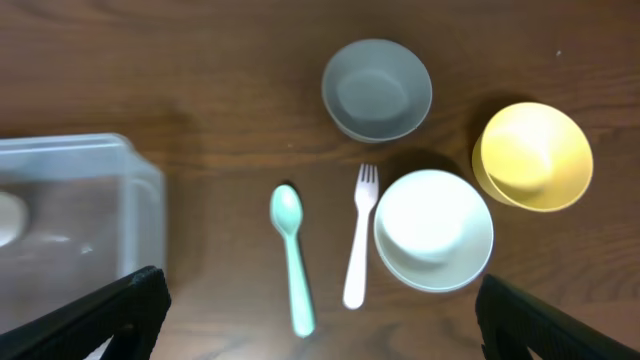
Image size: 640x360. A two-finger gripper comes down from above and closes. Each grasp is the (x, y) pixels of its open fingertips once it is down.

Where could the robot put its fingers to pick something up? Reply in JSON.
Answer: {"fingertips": [[275, 251], [308, 246]]}

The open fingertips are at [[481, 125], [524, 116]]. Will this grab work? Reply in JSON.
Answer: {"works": false, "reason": "too_narrow"}

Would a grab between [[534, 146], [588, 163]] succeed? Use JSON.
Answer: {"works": true}

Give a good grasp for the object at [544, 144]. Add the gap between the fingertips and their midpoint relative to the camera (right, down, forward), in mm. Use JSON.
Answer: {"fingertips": [[491, 108], [506, 135]], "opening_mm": 35, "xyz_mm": [212, -66, 375]}

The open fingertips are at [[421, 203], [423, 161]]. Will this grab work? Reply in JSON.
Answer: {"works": true}

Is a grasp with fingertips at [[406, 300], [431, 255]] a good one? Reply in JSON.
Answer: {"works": true}

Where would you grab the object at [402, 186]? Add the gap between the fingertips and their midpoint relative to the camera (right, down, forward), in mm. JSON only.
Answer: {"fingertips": [[429, 203], [436, 164]], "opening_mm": 45, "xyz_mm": [130, 5, 363]}

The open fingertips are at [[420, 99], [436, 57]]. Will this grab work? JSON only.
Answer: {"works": false, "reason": "finger_hits_object"}

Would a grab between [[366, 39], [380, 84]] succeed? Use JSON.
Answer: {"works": true}

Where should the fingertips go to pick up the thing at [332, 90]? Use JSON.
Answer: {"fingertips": [[392, 95], [434, 81]]}

